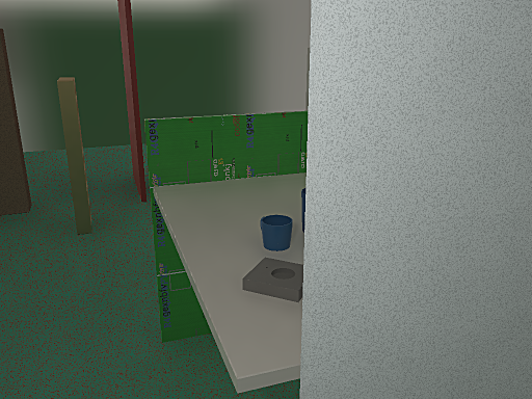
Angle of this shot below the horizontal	19 degrees
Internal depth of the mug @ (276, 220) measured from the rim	6.2 centimeters
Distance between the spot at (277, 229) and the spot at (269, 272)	16.3 centimeters
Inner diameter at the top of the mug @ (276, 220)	7.1 centimeters
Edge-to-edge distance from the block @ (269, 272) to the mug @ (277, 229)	8.8 centimeters
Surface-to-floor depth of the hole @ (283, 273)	1.0 centimeters
